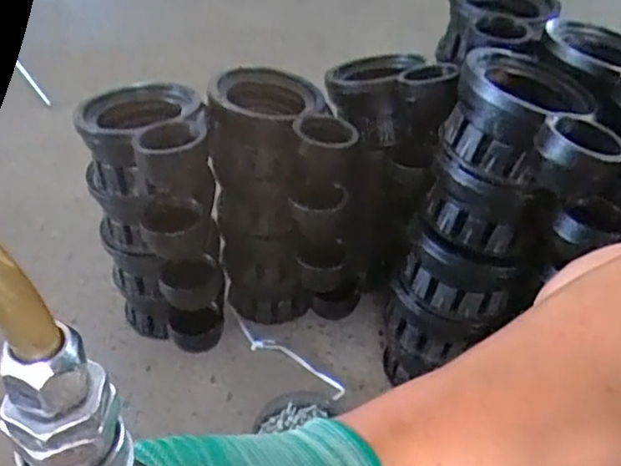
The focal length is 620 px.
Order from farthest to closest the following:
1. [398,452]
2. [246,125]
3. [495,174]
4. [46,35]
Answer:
[46,35]
[246,125]
[495,174]
[398,452]

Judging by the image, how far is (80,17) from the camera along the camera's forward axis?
1.726 m

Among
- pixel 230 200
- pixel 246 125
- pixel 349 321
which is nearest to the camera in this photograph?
pixel 246 125

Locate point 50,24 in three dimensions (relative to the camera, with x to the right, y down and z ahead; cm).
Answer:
(-69.8, -55.9, 165.5)

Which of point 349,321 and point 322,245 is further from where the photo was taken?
point 349,321

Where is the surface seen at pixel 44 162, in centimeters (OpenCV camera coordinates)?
(-50.4, -13.4, 116.9)

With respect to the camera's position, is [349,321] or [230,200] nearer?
[230,200]

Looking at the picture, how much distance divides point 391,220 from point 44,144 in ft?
2.397

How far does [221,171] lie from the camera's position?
782 mm

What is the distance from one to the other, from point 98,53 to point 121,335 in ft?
2.907

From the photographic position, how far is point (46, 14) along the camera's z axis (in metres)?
1.680

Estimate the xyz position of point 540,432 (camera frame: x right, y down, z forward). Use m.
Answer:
(0.095, 0.082, 0.254)

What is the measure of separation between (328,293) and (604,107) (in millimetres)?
407

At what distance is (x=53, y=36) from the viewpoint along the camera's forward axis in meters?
1.606

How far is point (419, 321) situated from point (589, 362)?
501 mm

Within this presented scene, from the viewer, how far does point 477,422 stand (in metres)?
0.252

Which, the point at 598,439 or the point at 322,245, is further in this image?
the point at 322,245

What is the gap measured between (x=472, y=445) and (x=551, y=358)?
5.3cm

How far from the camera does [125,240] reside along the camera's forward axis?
0.771 metres

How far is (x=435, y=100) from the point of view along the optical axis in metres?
0.736

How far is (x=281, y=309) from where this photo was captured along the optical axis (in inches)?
37.32

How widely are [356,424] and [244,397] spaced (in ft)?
2.060

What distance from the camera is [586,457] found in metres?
0.259
